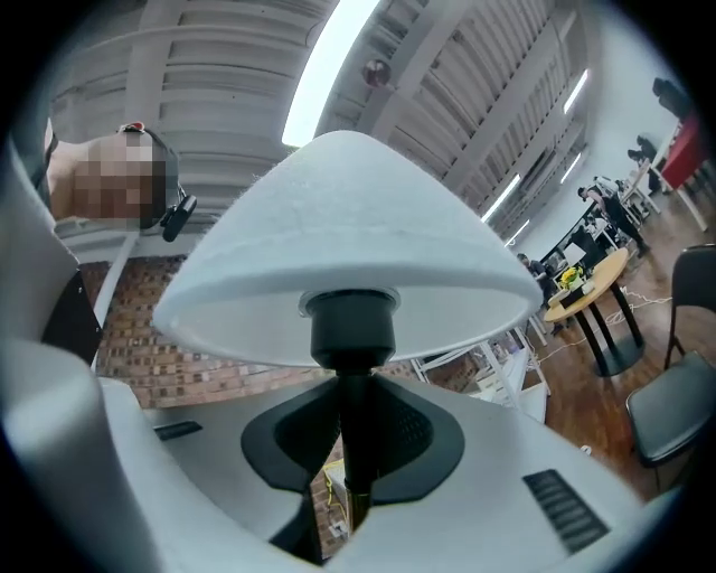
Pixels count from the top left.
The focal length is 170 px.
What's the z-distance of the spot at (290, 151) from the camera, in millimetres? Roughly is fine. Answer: 1512
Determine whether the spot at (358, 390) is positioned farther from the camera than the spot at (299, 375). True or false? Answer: false
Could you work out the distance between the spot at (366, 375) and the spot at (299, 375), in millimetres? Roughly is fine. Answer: 1211
